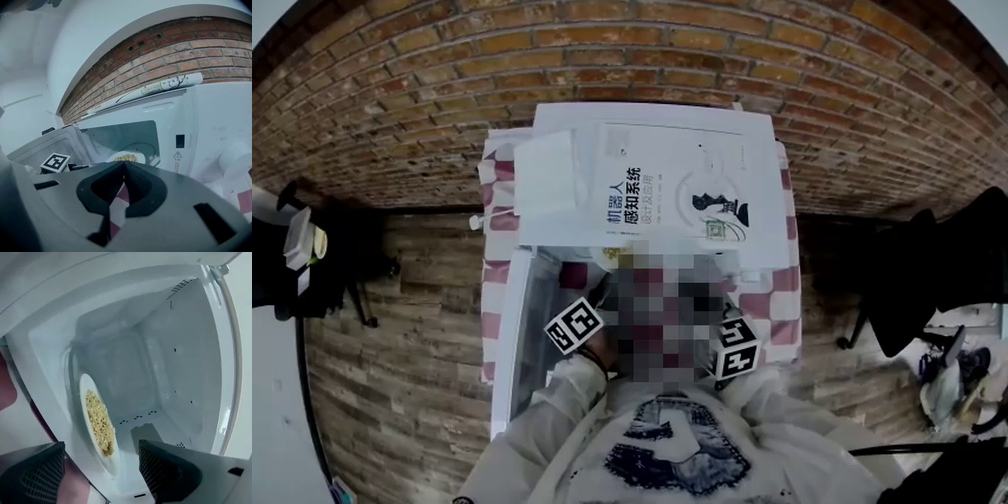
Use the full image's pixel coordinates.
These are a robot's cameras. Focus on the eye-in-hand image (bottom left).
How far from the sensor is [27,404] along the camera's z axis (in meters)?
0.09

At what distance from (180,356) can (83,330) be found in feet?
0.63

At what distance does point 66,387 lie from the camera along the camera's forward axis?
0.386 feet

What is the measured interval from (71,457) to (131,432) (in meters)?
0.21

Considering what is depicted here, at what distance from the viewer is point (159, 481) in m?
0.06

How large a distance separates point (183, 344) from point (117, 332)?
0.626 ft

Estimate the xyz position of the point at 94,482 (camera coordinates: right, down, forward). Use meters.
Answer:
(-0.043, 0.171, 0.131)

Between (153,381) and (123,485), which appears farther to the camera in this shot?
(153,381)

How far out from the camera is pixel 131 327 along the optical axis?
0.32 metres

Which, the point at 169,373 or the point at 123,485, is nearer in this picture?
the point at 123,485

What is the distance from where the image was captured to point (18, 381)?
3.48 inches

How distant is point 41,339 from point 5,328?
0.04m

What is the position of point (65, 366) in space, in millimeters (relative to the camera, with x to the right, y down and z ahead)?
(-81, -17, 134)

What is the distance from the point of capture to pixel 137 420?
0.34 m

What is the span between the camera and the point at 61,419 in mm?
98

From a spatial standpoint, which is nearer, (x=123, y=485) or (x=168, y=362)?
(x=123, y=485)

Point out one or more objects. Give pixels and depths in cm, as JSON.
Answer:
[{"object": "open microwave", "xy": [183, 361], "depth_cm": 20.3}]

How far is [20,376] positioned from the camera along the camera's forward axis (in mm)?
91
